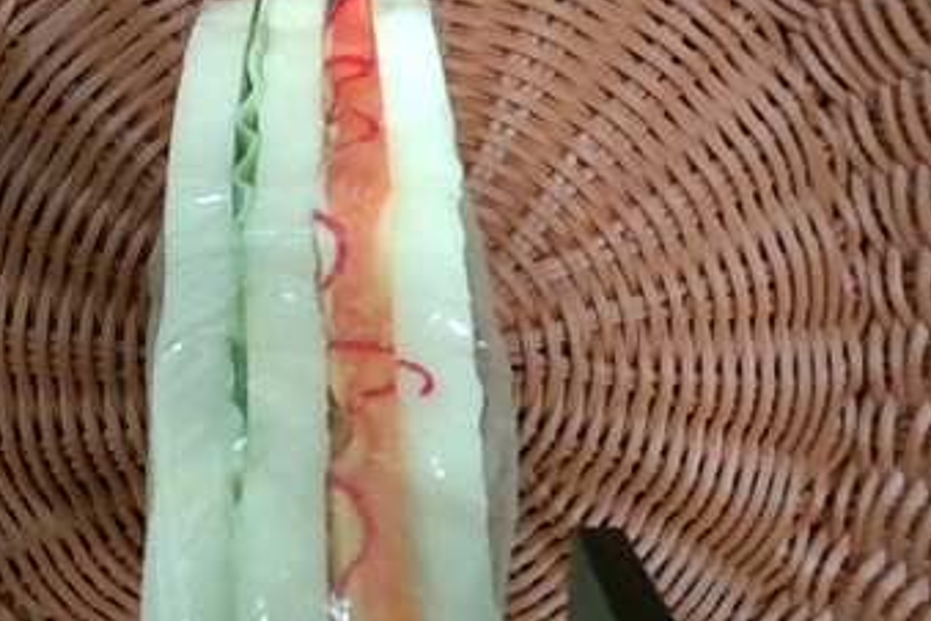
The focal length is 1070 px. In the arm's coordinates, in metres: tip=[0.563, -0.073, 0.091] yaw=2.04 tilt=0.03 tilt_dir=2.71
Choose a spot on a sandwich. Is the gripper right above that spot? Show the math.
Sandwich: at (322, 435)
Going straight down, the gripper lands at: (263, 542)
Error right in the image ≈ 0.010 m
Error up in the image ≈ 0.020 m
Image right, in the arm's axes = (cos(yaw), sin(yaw)) = (cos(2.04), sin(2.04)) = (-0.452, 0.892)
Image up, in the arm's axes = (-sin(yaw), cos(yaw)) = (-0.892, -0.452)
Move = error right × image right + error up × image up = 0.010 × (-0.452, 0.892) + 0.020 × (-0.892, -0.452) = (-0.022, 0.000) m
Target = tip + move = (0.563, -0.073) + (-0.022, 0.000) = (0.541, -0.073) m
Length of the move = √((-0.022)² + 0.000²) = 0.022 m
Lined up (within 0.02 m)? 0.022 ≥ 0.02, so no
